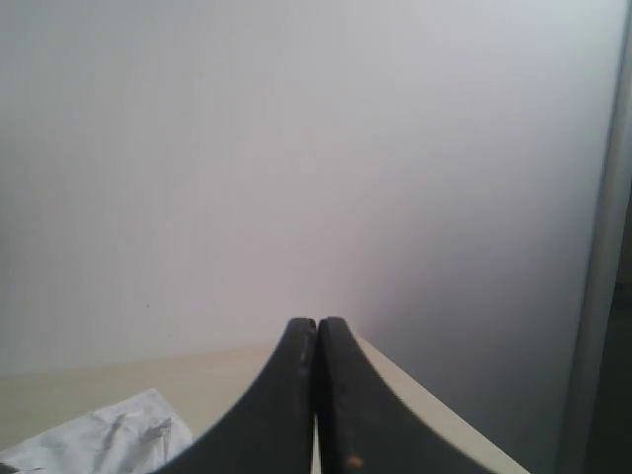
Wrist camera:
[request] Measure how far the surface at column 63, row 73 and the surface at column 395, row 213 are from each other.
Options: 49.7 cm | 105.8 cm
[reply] 49.7 cm
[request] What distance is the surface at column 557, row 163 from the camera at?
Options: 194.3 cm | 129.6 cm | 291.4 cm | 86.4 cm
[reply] 86.4 cm
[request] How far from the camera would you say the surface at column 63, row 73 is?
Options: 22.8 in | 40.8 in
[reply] 22.8 in
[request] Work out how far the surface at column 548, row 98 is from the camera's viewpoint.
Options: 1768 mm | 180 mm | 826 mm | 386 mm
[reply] 826 mm
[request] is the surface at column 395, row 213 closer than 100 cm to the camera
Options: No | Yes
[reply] Yes
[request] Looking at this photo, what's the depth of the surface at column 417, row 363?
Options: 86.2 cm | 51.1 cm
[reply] 86.2 cm
